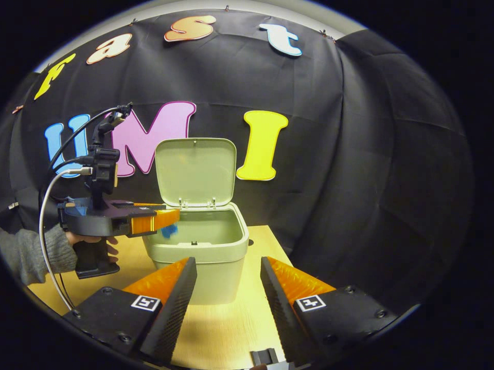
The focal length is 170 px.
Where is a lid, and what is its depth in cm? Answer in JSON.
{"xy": [195, 160], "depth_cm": 38.0}
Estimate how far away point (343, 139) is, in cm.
53.0
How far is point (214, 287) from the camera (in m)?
0.303
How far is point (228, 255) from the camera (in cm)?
27.0
